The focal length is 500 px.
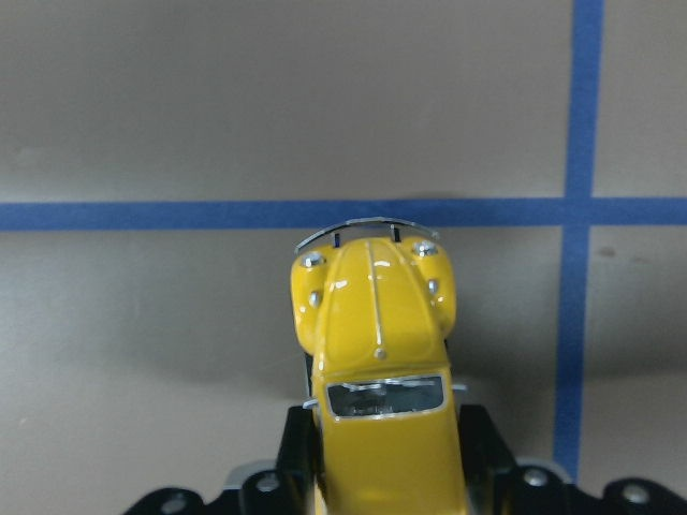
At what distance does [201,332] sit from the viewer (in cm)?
18.4

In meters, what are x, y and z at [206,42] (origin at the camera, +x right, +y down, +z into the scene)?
(-0.049, -0.075, 0.173)

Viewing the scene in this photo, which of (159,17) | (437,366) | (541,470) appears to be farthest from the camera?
(159,17)

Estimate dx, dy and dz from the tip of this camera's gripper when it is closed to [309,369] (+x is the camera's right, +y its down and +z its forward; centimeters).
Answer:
(-2.5, -2.0, 0.8)

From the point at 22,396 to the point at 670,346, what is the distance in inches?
9.61

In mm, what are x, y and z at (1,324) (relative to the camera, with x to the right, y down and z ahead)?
(-129, 25, 183)

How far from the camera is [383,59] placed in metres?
0.17

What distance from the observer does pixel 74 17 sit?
17.2 centimetres

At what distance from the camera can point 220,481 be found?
0.19 metres

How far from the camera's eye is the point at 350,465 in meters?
0.13

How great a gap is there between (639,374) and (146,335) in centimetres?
18.5

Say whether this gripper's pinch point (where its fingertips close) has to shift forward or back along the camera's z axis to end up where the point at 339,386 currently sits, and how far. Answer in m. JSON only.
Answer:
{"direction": "back", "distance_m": 0.026}

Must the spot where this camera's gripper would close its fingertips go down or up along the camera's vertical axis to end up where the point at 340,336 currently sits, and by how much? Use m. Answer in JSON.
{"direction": "up", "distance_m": 0.036}

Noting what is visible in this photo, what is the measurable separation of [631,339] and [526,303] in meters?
0.04

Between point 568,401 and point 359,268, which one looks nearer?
point 359,268

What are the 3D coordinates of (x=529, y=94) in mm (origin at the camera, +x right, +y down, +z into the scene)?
(64, -57, 175)

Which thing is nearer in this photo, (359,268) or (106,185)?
(359,268)

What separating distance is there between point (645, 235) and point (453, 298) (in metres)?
0.09

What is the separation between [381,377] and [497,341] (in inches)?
2.68

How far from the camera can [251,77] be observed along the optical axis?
0.572ft

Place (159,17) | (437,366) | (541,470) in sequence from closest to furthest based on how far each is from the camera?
1. (541,470)
2. (437,366)
3. (159,17)

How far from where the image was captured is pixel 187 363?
0.608 ft

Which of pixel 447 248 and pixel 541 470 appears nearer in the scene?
pixel 541 470

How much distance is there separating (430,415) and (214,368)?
91mm

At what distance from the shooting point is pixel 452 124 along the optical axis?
176 millimetres

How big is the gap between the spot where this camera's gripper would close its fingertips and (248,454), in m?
0.06

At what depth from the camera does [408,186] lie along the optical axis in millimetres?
178
